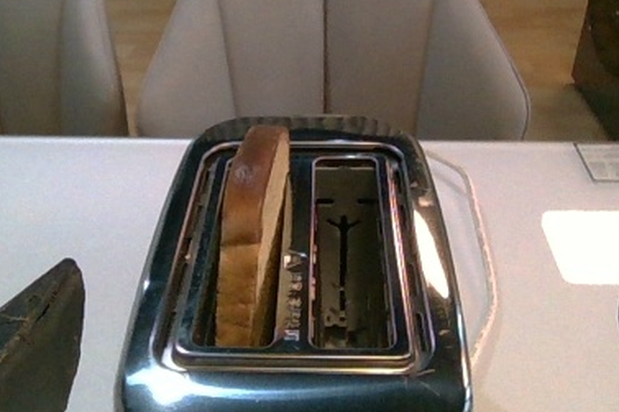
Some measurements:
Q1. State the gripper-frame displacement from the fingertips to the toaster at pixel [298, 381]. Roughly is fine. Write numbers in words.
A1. eight millimetres to the left, one hundred fifty-two millimetres down, one hundred eight millimetres forward

